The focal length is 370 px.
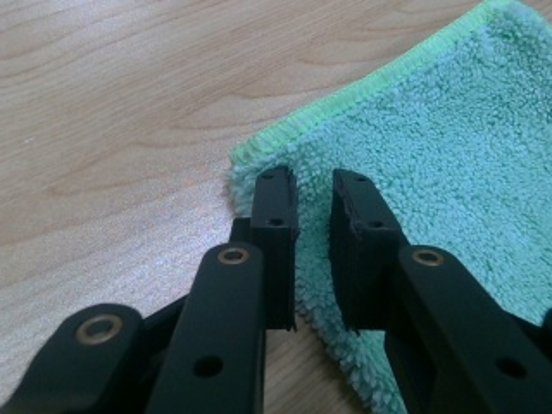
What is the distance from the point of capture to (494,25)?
0.401 ft

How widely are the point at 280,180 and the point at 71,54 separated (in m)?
0.085

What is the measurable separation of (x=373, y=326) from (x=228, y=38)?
0.108 metres

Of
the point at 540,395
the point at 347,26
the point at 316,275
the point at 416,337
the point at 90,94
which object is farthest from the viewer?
the point at 347,26

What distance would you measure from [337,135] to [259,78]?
1.60 inches

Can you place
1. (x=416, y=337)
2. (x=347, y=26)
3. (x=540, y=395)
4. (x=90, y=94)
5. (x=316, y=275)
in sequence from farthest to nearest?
(x=347, y=26)
(x=90, y=94)
(x=316, y=275)
(x=416, y=337)
(x=540, y=395)

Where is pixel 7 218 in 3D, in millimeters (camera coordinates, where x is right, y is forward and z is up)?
(-72, 101, -3)

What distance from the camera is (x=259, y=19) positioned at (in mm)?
139

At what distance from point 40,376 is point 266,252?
0.134 ft

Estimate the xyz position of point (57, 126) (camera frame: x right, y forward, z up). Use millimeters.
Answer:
(-65, 112, 24)

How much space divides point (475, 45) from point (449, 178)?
0.048 m

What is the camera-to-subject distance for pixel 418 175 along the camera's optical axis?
0.109 m

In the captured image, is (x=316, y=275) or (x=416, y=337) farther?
(x=316, y=275)

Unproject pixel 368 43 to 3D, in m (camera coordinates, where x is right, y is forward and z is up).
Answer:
(0.036, 0.143, 0.063)

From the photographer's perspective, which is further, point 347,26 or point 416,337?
point 347,26

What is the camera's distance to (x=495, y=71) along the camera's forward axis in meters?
0.123

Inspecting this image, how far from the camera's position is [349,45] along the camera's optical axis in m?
0.141

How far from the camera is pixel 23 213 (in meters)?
0.102

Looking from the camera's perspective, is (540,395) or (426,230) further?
(426,230)

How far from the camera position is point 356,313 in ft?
0.256

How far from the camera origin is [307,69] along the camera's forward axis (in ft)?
0.439

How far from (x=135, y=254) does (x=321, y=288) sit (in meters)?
0.051

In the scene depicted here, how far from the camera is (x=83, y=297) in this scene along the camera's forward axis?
9.7 centimetres
